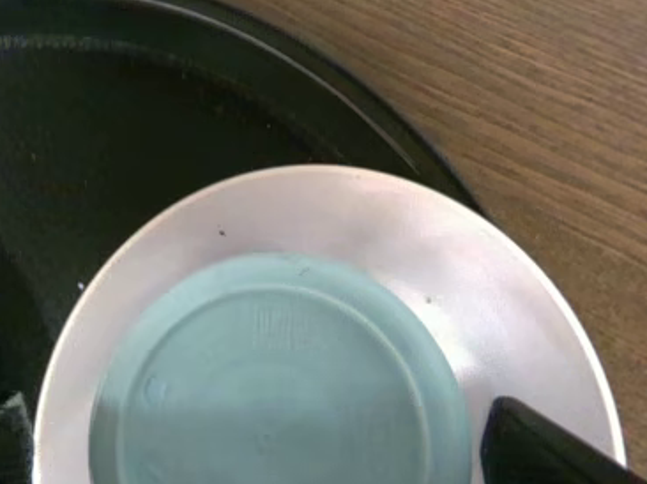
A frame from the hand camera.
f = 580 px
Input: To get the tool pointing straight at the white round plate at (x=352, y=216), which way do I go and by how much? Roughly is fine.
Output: right 25 mm and up 14 mm
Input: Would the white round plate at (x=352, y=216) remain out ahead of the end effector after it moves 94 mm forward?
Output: no
